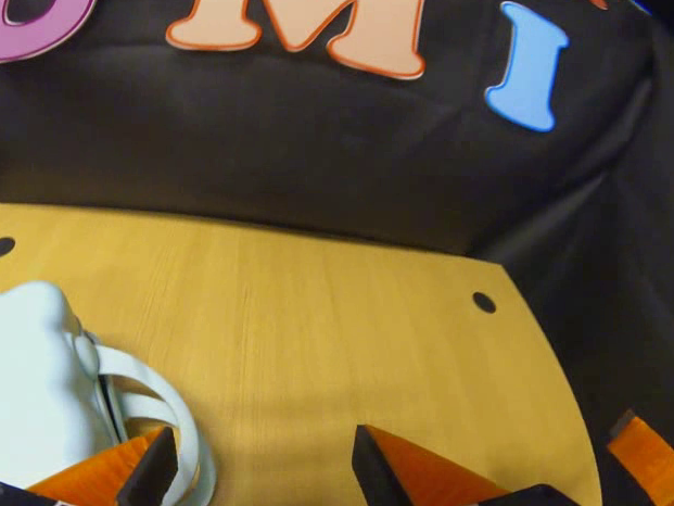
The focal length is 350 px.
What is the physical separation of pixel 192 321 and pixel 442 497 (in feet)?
1.20

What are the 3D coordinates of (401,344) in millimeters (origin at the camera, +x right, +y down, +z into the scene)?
(92, 141, 462)

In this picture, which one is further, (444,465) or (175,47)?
(175,47)

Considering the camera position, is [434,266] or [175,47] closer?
[175,47]

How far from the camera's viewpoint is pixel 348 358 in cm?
41.0

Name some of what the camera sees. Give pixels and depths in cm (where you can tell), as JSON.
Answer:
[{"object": "white looped handle", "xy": [175, 413]}, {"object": "wooden worktop", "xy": [314, 332], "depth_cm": 42.8}]

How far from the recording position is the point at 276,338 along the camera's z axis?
40.0cm

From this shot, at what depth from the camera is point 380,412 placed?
0.35 metres

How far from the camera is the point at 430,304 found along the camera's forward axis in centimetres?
56.7

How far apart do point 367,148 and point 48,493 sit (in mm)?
583

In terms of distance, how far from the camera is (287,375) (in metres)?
0.36

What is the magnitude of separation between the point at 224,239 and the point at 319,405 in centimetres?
33.4

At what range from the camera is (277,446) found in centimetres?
28.0

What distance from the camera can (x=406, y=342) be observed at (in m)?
0.47

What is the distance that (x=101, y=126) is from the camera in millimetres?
414

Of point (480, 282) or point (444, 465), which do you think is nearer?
point (444, 465)

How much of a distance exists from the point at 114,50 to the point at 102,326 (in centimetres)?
43.6

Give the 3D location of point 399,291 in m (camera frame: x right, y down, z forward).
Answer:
(0.106, 0.070, 0.569)
